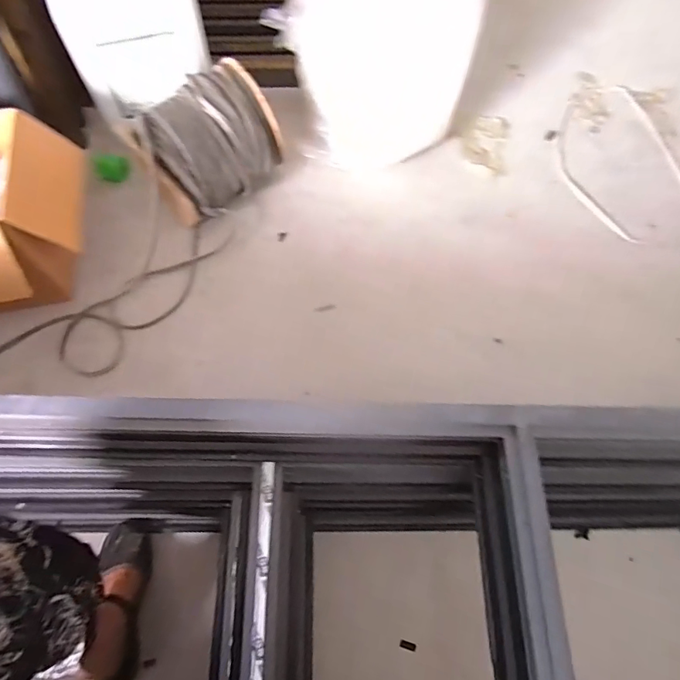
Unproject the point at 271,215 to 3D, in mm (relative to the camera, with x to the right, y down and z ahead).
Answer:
(-173, -309, 1128)

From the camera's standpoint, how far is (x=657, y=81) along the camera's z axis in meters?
1.470

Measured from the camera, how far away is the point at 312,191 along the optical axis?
1140 millimetres

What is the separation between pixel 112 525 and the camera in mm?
775

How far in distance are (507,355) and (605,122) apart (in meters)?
0.827

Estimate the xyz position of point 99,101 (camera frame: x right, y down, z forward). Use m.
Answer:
(-0.573, -0.564, 1.067)

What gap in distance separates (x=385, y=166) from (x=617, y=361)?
725 millimetres

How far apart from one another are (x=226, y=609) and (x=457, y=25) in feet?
3.887

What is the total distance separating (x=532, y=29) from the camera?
151.1cm

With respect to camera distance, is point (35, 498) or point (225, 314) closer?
point (35, 498)

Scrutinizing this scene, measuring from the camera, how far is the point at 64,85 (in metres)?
1.145

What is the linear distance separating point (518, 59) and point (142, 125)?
1.201m

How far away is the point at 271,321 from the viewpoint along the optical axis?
41.18 inches

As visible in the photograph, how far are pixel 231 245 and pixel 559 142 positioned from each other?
0.988 m

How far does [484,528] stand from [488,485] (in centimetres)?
5.1

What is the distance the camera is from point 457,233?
1.055 meters

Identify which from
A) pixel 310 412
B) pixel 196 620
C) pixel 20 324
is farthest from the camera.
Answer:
pixel 20 324

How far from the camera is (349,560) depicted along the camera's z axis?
0.850 m

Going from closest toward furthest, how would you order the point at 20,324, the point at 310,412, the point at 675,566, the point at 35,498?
the point at 310,412 → the point at 35,498 → the point at 675,566 → the point at 20,324

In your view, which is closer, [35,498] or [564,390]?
[35,498]

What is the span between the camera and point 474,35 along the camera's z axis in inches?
40.38

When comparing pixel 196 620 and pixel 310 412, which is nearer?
pixel 310 412

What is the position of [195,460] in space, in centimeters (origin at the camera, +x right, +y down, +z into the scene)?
(-19.1, 16.0, 57.9)
